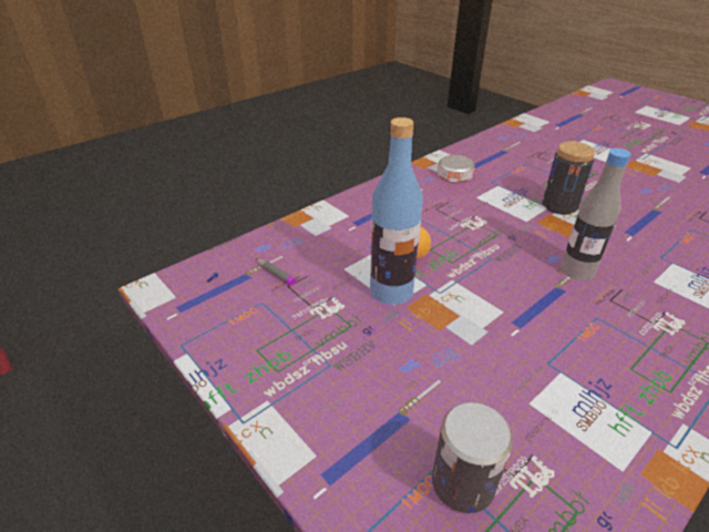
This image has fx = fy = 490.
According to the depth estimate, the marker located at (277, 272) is 34.1 inches from the camera.
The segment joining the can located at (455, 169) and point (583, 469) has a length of 28.2 inches.
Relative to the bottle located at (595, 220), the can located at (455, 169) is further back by 13.1 inches.
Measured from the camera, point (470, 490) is 20.3 inches away.
